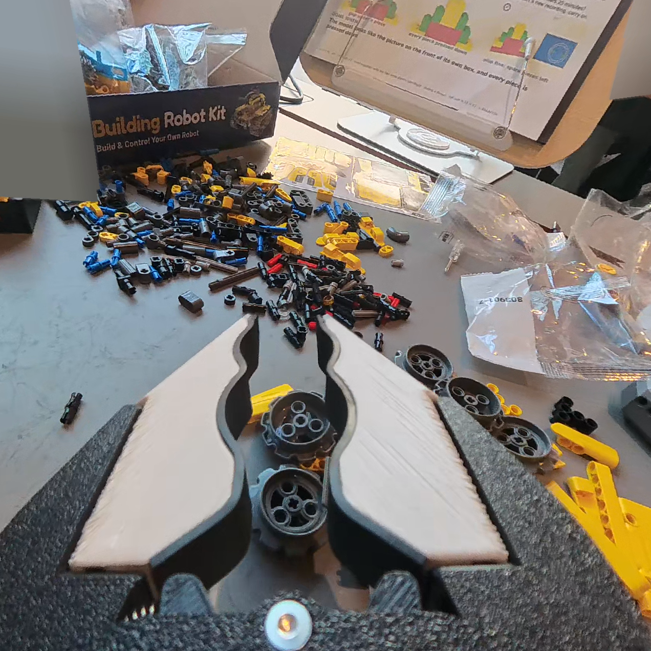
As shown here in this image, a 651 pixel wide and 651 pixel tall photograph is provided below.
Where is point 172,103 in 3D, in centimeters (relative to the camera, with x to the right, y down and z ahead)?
(-13.9, -19.6, 37.8)

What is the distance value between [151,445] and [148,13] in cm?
69.5

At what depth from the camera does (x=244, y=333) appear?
0.12m

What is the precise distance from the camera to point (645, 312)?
0.30 m

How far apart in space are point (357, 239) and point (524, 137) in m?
0.23

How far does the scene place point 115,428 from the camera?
0.08m

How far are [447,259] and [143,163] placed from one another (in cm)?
29.4

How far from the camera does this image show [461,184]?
0.40m

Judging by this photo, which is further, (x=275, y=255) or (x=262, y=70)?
(x=262, y=70)

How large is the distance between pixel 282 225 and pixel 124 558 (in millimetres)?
326

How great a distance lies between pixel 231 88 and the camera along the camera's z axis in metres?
0.42

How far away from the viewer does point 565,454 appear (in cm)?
24.7

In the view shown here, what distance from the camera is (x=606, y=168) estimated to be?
1887 millimetres

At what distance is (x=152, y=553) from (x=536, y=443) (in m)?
0.22

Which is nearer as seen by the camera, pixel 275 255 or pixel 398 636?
pixel 398 636

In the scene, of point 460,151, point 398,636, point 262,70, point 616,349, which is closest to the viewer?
point 398,636

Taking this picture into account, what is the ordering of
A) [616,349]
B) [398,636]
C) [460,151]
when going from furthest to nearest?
[460,151], [616,349], [398,636]

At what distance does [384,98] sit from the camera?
49.0 centimetres

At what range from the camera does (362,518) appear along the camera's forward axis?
0.07 metres

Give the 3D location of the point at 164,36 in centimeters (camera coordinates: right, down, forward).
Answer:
(-19.3, -33.6, 50.4)

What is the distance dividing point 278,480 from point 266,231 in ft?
0.72

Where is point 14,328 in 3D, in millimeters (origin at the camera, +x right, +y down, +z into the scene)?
(-173, 2, 214)
